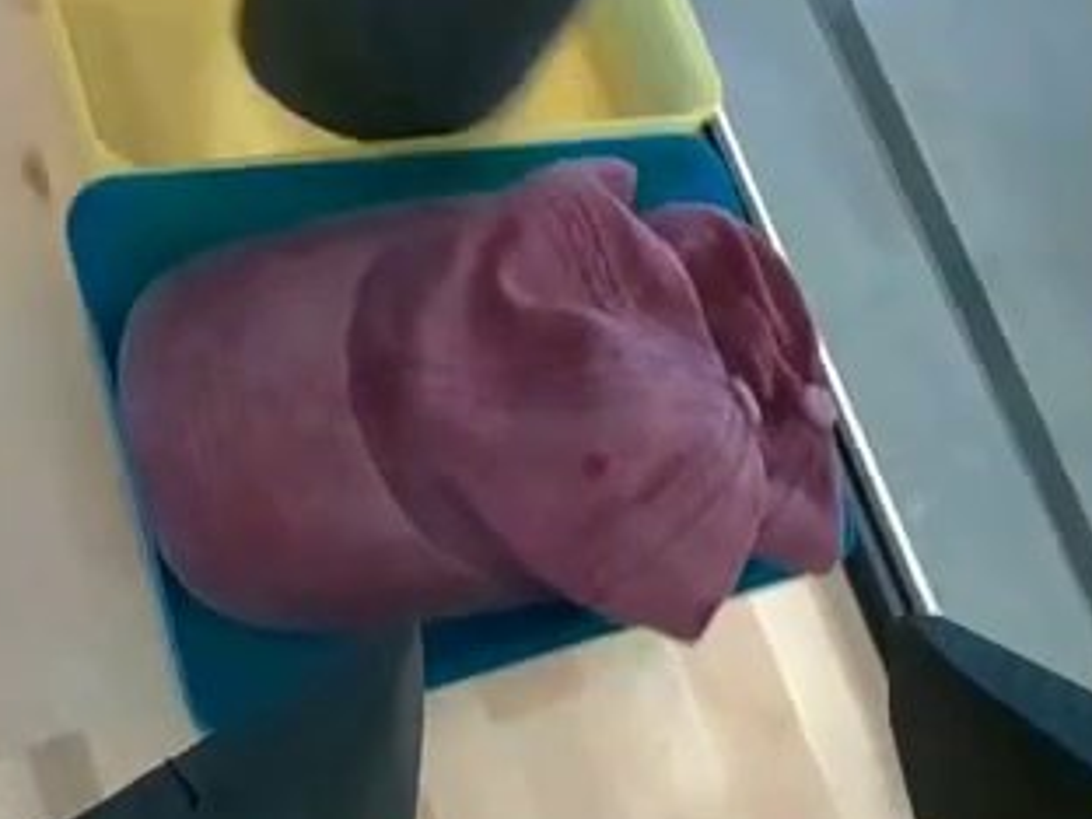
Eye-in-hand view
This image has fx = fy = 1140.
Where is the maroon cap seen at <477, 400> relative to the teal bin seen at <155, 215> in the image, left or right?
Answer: right
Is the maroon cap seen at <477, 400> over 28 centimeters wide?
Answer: no
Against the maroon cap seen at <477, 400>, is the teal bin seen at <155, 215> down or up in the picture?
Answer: up
